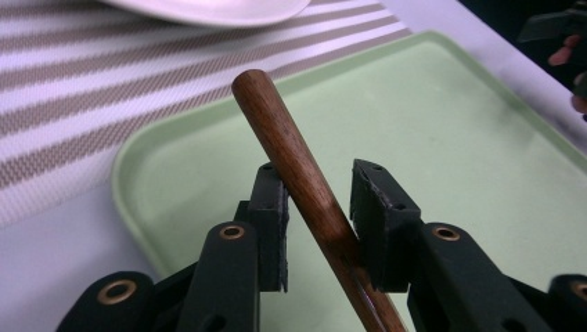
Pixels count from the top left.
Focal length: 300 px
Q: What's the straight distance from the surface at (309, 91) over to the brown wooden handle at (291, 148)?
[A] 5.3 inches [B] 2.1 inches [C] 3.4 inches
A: A
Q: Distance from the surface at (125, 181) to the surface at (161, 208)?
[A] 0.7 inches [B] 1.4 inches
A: A
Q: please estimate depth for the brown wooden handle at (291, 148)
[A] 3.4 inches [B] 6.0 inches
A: A
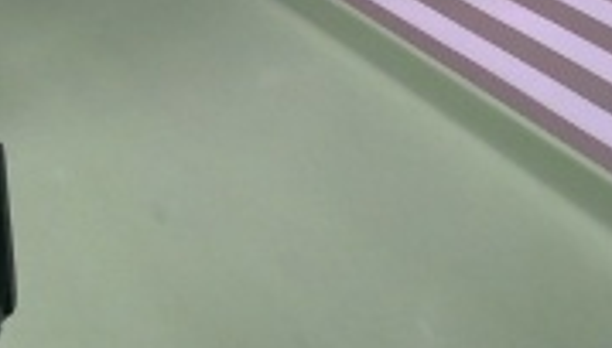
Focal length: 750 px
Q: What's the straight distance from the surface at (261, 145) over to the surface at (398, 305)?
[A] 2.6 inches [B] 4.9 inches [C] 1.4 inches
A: A
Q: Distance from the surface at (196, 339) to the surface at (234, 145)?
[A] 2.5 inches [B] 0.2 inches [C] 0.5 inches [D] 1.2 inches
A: A
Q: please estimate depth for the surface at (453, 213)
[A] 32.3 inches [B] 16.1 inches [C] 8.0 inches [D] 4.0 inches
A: C
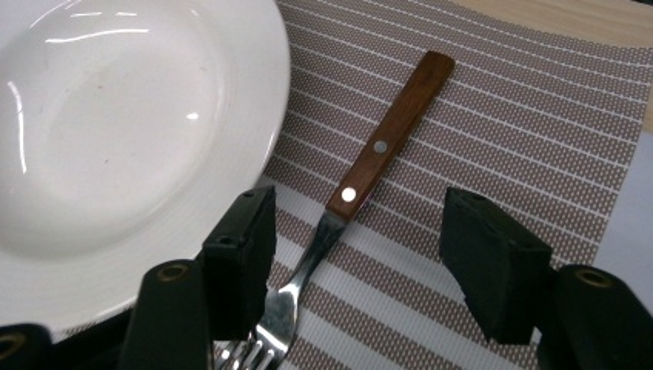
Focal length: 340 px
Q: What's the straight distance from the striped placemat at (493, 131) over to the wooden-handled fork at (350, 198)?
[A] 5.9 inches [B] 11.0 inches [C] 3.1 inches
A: C
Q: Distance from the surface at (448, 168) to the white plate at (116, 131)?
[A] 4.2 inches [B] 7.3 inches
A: B
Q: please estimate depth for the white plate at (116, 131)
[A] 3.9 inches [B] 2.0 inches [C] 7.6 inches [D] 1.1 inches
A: C
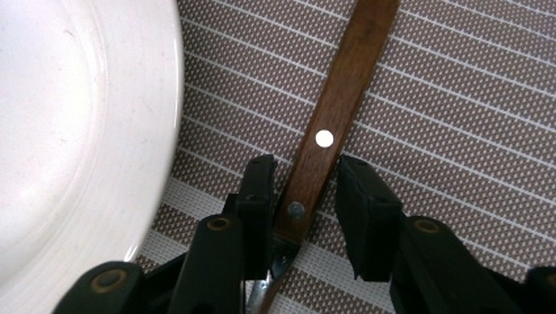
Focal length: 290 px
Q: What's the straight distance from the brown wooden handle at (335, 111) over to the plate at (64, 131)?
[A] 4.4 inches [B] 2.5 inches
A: A
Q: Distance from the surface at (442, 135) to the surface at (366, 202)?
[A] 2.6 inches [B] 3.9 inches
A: A
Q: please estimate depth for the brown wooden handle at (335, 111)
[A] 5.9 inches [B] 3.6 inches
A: B
